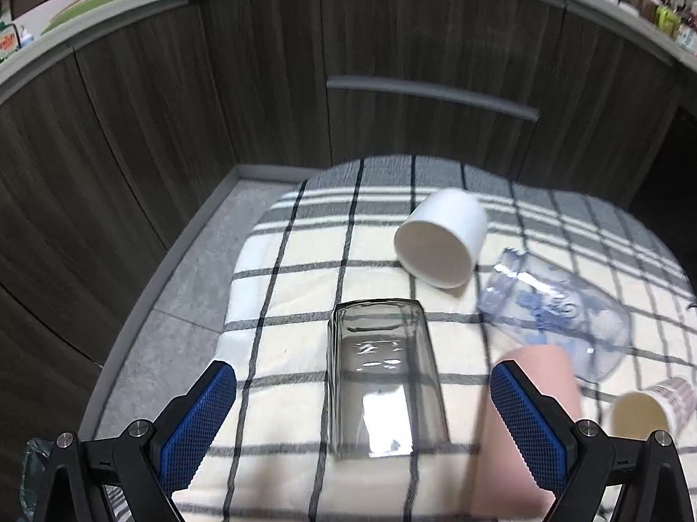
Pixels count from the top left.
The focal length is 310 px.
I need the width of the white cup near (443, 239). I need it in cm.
6.1 centimeters
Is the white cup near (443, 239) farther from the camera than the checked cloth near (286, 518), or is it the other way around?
the white cup
